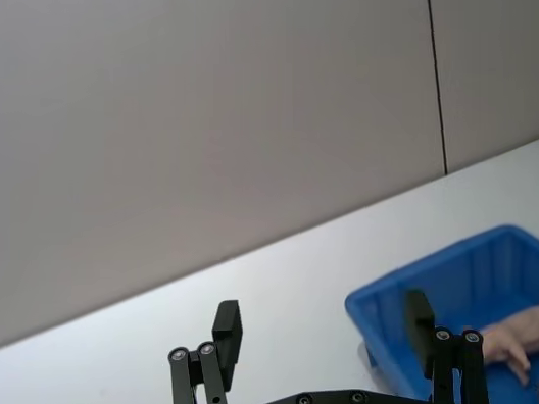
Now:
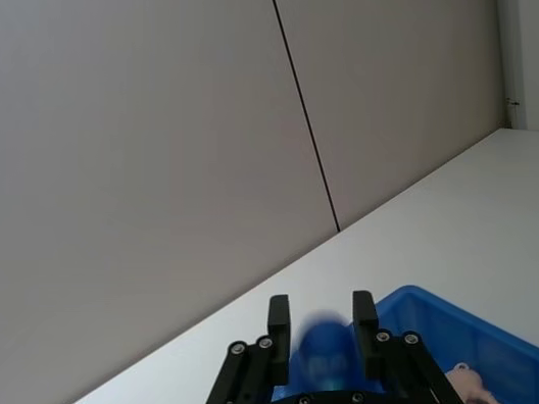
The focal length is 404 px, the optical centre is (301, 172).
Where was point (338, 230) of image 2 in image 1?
[445, 172]
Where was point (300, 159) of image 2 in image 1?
[421, 97]
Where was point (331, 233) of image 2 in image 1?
[437, 174]
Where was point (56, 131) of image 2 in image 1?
[215, 42]
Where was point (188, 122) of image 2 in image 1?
[323, 47]
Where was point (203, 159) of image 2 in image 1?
[331, 84]
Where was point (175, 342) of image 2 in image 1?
[284, 239]
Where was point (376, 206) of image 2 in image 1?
[489, 157]
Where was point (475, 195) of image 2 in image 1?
out of view
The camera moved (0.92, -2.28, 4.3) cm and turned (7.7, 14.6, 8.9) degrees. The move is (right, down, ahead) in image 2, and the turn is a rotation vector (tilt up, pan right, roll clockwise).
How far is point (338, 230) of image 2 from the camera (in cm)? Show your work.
In image 1: (445, 172)
Lens distortion: small
Without the rotation = (445, 172) rotated by (-7.7, -14.6, -8.9) degrees = (340, 212)
Shift in y = 212 - 230 = -18 px
Pixels from centre = 212 - 172 = 40 px
Depth = (focal length * move down - pixels from centre * move ahead) / shift = (404 * (-2.28) - 40 * 4.3) / (-18) = (-921.12 - 172) / (-18) = -1093.12 / (-18) = 60.7 cm
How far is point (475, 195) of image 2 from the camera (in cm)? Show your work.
In image 1: out of view, so can't triangulate
Estimated depth: about 58.9 cm
